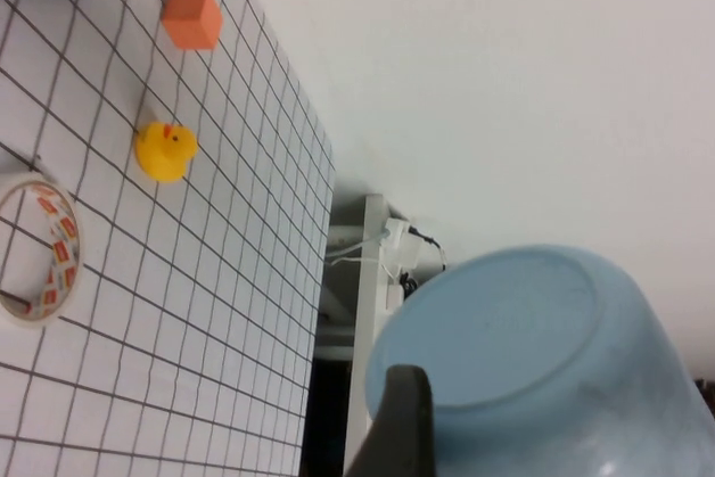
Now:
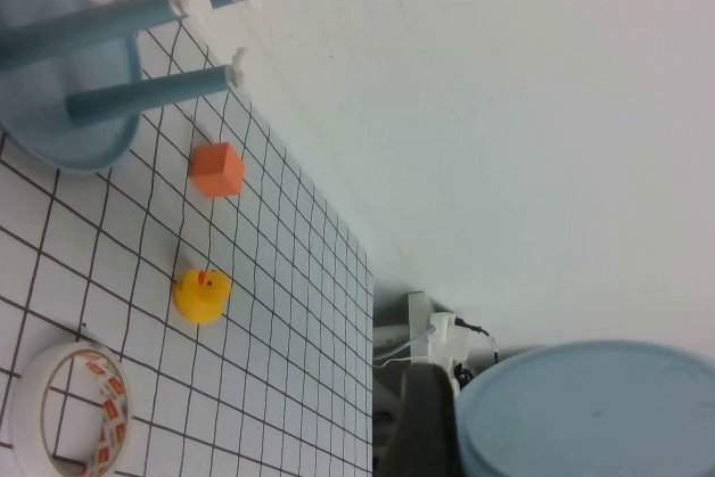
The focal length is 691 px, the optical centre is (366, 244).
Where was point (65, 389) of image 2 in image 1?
[14, 222]
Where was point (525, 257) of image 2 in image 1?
[490, 172]
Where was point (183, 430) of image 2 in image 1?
[134, 288]
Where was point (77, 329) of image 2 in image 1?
[31, 160]
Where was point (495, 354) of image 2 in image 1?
[443, 266]
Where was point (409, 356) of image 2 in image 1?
[359, 257]
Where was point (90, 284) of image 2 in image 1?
[48, 114]
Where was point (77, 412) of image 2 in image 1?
[25, 248]
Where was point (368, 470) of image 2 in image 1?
[308, 360]
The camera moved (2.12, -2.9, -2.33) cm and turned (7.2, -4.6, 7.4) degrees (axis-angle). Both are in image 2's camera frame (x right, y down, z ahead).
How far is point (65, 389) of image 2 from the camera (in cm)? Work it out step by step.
Same point in image 1: (14, 222)
Lens distortion: small
Without the rotation = (14, 222) rotated by (-7.2, 4.6, -7.4) degrees = (84, 349)
Shift in y = 349 - 389 = -40 px
Pixels from centre = 349 - 244 = 105 px
Depth = (focal length * move down - pixels from centre * move ahead) / shift = (691 * (-2.9) - 105 * (-2.33)) / (-40) = (-2003.9 - (-244.65)) / (-40) = -1759.25 / (-40) = 44.0 cm
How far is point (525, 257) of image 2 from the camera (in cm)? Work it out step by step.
Same point in image 1: (490, 172)
Lens distortion: small
Without the rotation = (490, 172) rotated by (-7.2, 4.6, -7.4) degrees = (542, 239)
Shift in y = 239 - 257 = -18 px
Pixels from centre = 239 - 244 = -5 px
Depth = (focal length * move down - pixels from centre * move ahead) / shift = (691 * (-2.9) - (-5) * (-2.33)) / (-18) = (-2003.9 - 11.65) / (-18) = -2015.55 / (-18) = 112.0 cm
